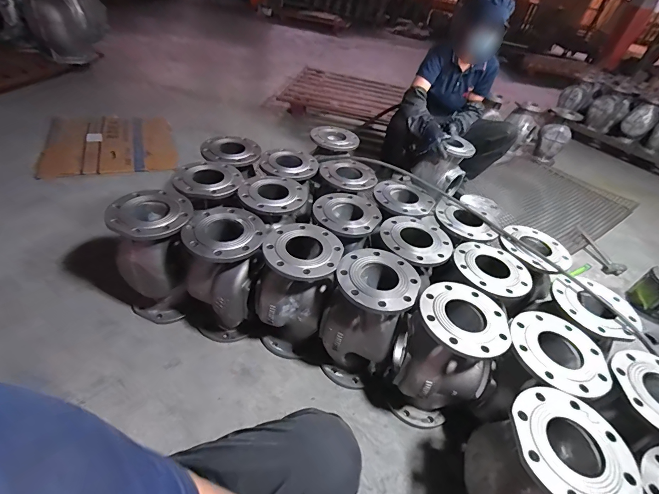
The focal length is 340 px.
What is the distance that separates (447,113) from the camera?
1.857 metres

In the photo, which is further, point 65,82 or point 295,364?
point 65,82

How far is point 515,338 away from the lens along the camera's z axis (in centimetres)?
78.9

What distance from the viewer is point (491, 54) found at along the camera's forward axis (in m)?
1.650

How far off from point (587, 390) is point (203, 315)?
1.025 meters

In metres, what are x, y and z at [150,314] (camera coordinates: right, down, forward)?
(-0.566, 0.213, 1.092)

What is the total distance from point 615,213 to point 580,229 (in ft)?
1.732

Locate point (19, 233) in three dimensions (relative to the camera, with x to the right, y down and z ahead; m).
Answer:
(-1.152, -0.050, 1.279)

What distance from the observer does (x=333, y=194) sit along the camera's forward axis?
115.7 centimetres

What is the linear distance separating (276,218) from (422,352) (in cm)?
58.8

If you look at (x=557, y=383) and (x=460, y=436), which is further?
(x=460, y=436)

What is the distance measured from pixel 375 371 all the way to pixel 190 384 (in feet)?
1.764

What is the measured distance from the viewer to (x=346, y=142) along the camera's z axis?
4.864 feet

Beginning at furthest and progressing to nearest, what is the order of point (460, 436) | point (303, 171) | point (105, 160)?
point (105, 160)
point (303, 171)
point (460, 436)

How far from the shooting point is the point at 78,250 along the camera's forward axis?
1238mm

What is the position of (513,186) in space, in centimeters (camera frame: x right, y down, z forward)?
(126.5, -41.5, 236.6)

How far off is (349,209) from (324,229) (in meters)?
0.158

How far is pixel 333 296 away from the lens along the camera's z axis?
96.6 centimetres

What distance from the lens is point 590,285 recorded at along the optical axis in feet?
3.236

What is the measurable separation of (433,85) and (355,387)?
1.498m

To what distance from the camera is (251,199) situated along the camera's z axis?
107.5 centimetres

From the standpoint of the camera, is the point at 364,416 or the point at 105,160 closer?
the point at 364,416

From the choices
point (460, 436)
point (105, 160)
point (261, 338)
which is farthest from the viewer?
point (105, 160)
